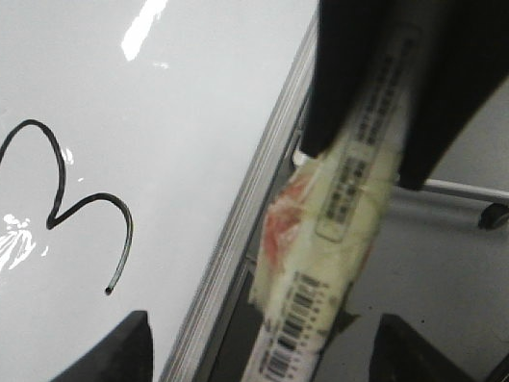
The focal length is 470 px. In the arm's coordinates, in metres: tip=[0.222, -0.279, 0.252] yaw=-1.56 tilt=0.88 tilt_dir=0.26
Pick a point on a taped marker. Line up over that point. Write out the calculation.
Taped marker: at (324, 232)
Where the gripper would land: (261, 346)
Gap right in the picture ~ 0.020 m
Gap up in the picture ~ 0.016 m
Picture right, in the arm's axes = (cos(yaw), sin(yaw)) = (cos(-1.56), sin(-1.56)) = (0.011, -1.000)
Picture up, in the arm's axes = (-sin(yaw), cos(yaw)) = (1.000, 0.011)
Move = gap right * picture right + gap up * picture up = 0.020 * (0.011, -1.000) + 0.016 * (1.000, 0.011) = (0.016, -0.020) m
Target = tip + move = (0.222, -0.279) + (0.016, -0.020) = (0.238, -0.299) m
Length of the move = sqrt(0.016**2 + (-0.020)**2) = 0.026 m
Lined up before moving (within 0.02 m)? 0.026 >= 0.02, so no
